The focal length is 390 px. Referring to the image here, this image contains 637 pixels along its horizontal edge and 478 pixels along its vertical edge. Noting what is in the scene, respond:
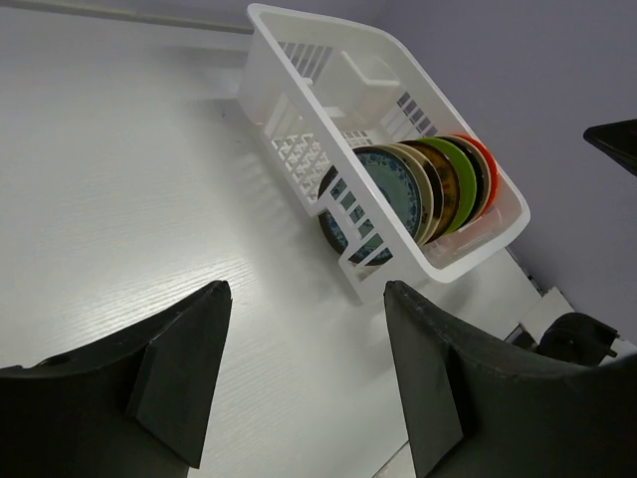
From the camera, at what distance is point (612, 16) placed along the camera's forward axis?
0.616m

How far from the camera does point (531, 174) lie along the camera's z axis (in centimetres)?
76.2

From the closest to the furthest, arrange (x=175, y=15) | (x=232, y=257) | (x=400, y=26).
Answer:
(x=232, y=257)
(x=175, y=15)
(x=400, y=26)

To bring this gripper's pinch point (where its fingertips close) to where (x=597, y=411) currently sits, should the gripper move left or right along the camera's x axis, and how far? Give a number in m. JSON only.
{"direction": "right", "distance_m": 0.036}

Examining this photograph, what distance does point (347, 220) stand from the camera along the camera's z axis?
477 mm

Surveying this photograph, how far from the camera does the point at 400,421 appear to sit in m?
0.442

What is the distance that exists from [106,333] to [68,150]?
21.2 centimetres

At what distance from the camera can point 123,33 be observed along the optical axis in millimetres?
557

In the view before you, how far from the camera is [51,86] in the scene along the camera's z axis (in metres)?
0.450

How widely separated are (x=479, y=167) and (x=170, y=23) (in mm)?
539

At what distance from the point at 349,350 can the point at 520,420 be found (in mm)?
420

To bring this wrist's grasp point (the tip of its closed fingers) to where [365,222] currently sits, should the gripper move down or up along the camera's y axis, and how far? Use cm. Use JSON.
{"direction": "up", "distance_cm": 4.3}

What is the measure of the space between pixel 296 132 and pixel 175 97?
182mm

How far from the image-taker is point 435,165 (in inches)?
19.86

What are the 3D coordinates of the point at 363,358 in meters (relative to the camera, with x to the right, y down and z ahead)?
(0.050, 0.136, 0.464)

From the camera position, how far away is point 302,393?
1.323ft

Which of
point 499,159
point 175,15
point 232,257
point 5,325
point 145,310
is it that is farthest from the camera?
point 499,159

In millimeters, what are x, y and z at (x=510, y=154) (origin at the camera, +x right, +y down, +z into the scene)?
(381, -181, 782)

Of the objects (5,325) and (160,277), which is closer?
(5,325)

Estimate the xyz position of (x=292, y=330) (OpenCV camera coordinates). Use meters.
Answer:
(-0.033, 0.096, 0.438)

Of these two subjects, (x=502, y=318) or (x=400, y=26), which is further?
(x=400, y=26)

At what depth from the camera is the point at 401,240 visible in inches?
15.88

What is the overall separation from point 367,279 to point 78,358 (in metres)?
0.426

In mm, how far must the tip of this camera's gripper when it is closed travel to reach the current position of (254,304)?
295

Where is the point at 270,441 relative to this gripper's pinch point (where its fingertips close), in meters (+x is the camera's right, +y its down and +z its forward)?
(-0.042, 0.168, 0.213)

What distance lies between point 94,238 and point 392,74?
1.787 ft
